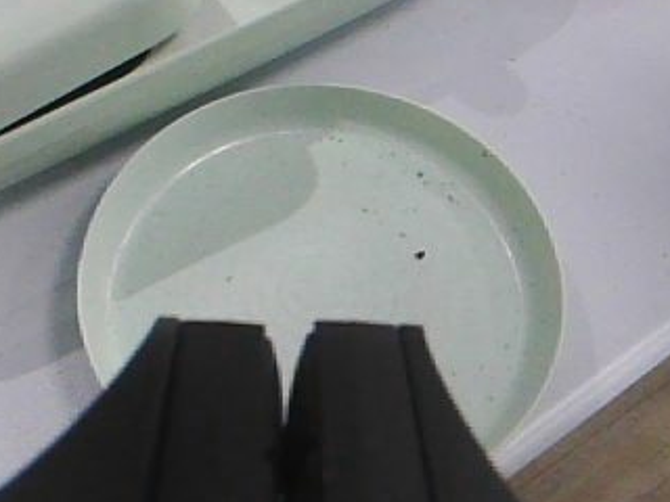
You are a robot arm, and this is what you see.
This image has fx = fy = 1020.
Q1. Compute the depth of the surface at (287, 291) in camera coordinates.
[a] 41 centimetres
[b] 65 centimetres
A1. [a]

Q2. Need to know the nearer one: the surface at (281, 293) or the surface at (34, 496).
[a] the surface at (281, 293)
[b] the surface at (34, 496)
A2. [b]

Q3. Is the surface at (505, 434) in excess of 91 centimetres from the lens?
[a] Yes
[b] No
A3. [b]

Q4. Taking depth into account, what's the distance between the surface at (250, 210) and the surface at (287, 291)?
[a] 9 centimetres
[b] 1 centimetre
[c] 2 centimetres
[d] 4 centimetres
A4. [d]

Q5. Along the viewing direction, how far away is the surface at (482, 402)?
[a] 13 centimetres
[b] 22 centimetres
[c] 39 centimetres
A5. [c]

